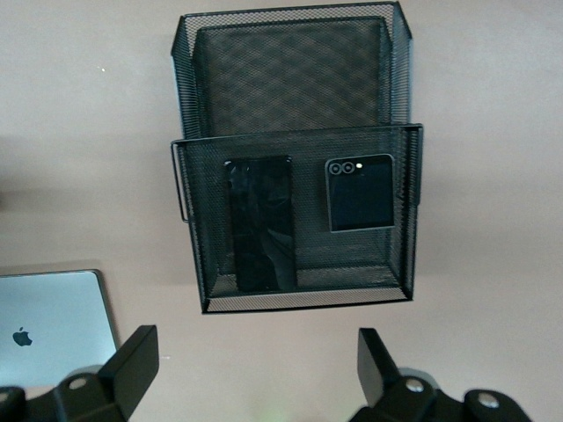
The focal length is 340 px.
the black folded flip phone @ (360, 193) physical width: 7 centimeters
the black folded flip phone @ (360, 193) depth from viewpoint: 36 centimeters
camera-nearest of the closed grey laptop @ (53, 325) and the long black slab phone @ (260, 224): The long black slab phone
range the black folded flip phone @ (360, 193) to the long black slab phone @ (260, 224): 11 centimeters
